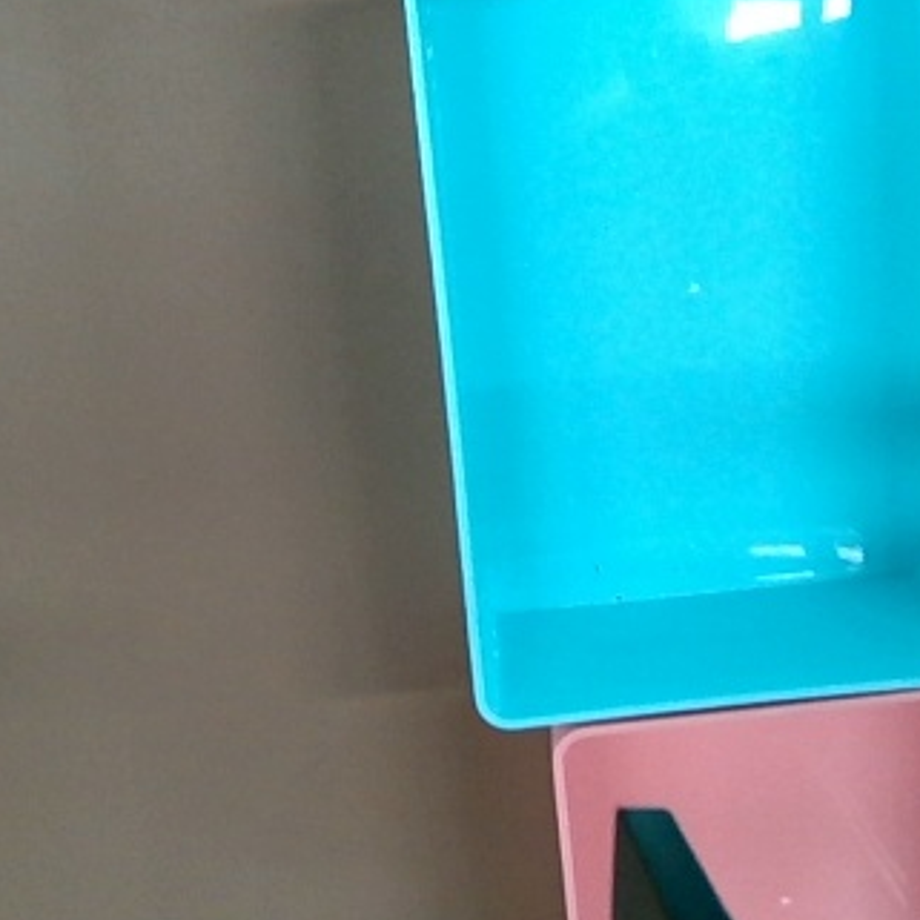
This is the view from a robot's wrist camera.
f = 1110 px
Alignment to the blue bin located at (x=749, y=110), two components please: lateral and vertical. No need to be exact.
19 cm to the right, 16 cm up
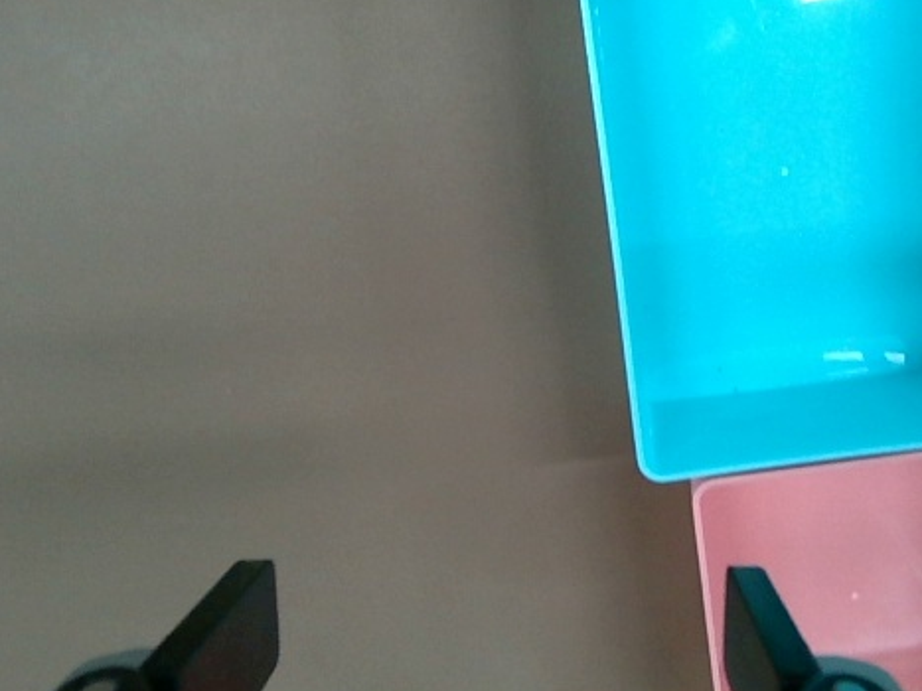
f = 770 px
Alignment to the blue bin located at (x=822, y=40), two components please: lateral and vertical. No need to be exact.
18 cm to the right, 19 cm up
